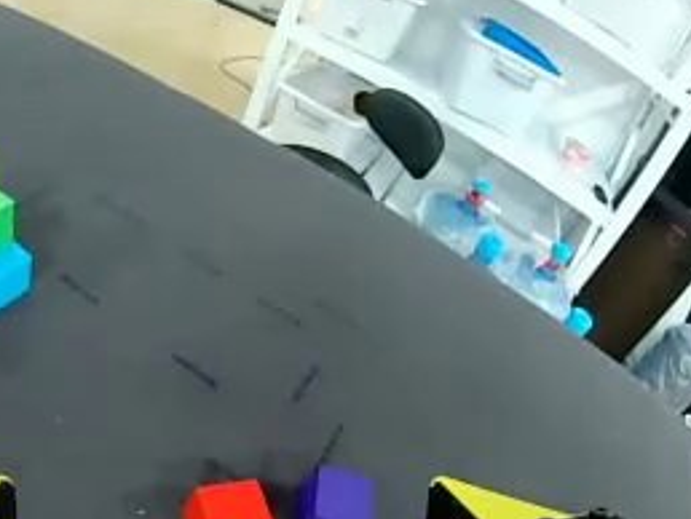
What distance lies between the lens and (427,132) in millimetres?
1280

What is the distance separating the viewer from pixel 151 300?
341 mm

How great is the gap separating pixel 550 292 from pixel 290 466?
1220 mm

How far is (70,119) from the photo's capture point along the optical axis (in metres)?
0.456

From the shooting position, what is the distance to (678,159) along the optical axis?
1598 millimetres

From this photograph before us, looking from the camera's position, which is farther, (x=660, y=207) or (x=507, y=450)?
(x=660, y=207)

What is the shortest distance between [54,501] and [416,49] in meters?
1.865

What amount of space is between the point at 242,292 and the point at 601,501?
12.50 inches

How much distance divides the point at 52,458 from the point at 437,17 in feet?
6.054

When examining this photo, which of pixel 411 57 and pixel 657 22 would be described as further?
pixel 411 57

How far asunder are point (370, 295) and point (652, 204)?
1.455m

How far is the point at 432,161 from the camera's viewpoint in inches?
49.92

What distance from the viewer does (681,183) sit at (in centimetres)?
161.8

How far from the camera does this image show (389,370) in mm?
387

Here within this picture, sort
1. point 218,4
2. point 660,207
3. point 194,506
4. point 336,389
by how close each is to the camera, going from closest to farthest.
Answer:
point 194,506 → point 336,389 → point 660,207 → point 218,4

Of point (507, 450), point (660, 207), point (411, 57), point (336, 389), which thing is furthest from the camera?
point (411, 57)

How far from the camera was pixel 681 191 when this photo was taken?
162.4 centimetres

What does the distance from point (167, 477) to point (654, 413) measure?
481 mm

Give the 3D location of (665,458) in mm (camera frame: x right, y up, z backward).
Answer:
(317, -182, -459)

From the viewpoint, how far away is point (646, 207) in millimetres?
1555

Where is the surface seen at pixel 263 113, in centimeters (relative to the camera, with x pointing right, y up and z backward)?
(-25.2, 47.1, -176.9)

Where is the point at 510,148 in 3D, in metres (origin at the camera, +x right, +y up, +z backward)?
(0.464, 0.307, -1.512)

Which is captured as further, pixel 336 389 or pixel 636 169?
pixel 636 169
